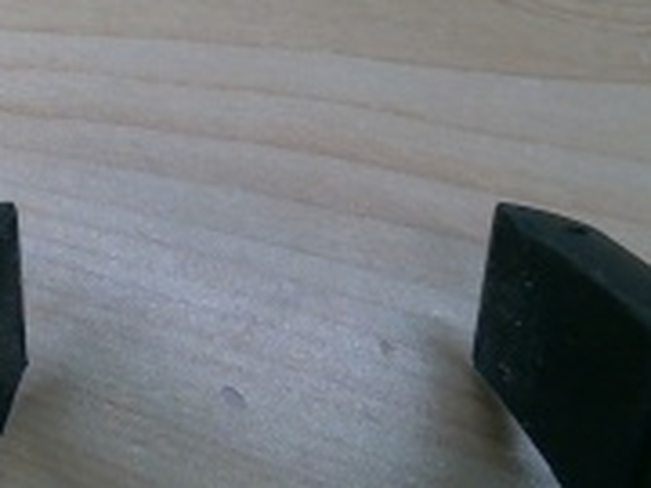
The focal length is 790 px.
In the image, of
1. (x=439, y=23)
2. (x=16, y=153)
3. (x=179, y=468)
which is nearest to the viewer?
(x=179, y=468)

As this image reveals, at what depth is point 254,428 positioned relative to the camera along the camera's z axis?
105 millimetres

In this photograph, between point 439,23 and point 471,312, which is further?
point 439,23

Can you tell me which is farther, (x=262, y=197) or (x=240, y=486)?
(x=262, y=197)

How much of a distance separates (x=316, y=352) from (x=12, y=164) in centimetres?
5.7

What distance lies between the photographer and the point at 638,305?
0.075m

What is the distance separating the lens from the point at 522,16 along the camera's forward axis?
14.9 centimetres

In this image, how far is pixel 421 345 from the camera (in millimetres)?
115

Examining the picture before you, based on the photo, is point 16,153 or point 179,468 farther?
point 16,153

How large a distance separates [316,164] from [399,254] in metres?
0.020

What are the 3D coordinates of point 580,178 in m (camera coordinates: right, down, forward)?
(0.039, -0.010, 0.132)

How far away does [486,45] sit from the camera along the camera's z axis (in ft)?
0.474

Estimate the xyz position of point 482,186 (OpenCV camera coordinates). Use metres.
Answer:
(0.024, -0.009, 0.129)

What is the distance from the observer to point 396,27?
145mm

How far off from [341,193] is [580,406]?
0.055 metres

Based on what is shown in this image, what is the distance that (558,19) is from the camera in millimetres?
149

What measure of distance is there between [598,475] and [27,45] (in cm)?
11.1

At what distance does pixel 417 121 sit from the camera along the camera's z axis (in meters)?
0.134

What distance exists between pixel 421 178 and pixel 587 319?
0.052 meters

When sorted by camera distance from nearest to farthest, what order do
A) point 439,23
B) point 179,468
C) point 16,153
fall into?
point 179,468 → point 16,153 → point 439,23

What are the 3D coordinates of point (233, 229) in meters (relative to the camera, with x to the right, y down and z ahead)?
(-0.014, -0.002, 0.120)

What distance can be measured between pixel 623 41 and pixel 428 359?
73mm

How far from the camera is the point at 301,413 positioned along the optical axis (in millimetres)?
107
